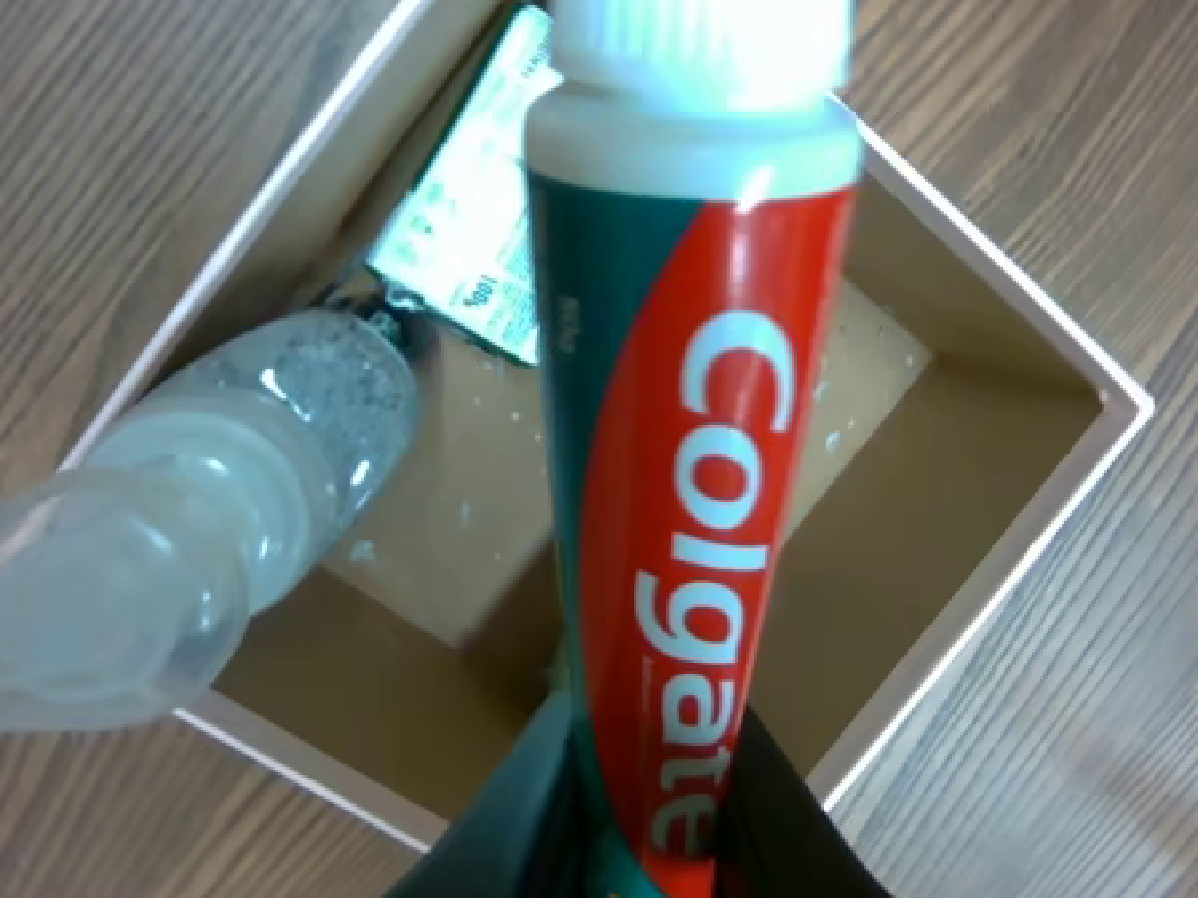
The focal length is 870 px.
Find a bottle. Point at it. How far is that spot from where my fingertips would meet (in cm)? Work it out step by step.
Where the fingertips would meet: at (635, 732), depth ~ 9.5 cm
Bottle: at (68, 624), depth ~ 11.3 cm
Forward = object depth - fingertip depth = 11.3 - 9.5 = 1.8 cm
Right of the fingertips ~ -7.4 cm
Down from the fingertips ~ -0.8 cm
Distance = sqrt(forward**2 + right**2 + down**2) = sqrt(1.8**2 + (-7.4)**2 + (-0.8)**2) = 7.7 cm
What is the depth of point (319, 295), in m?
0.257
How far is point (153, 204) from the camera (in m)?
0.254
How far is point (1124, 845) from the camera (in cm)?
36.5
